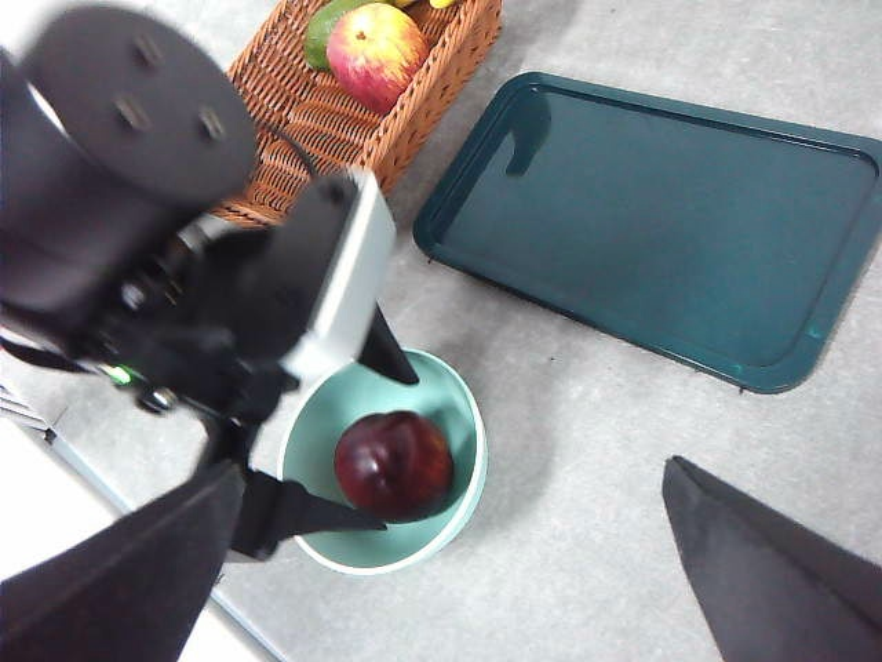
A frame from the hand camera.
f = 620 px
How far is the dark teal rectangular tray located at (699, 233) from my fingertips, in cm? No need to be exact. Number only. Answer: 30
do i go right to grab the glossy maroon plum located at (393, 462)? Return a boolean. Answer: false
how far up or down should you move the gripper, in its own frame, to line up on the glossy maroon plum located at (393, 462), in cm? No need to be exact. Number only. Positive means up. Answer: -11
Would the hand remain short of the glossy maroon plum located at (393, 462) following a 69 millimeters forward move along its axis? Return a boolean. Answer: true
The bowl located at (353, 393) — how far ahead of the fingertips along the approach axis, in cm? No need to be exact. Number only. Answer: 22
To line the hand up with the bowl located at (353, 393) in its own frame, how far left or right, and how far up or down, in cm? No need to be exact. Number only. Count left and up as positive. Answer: 6, -9
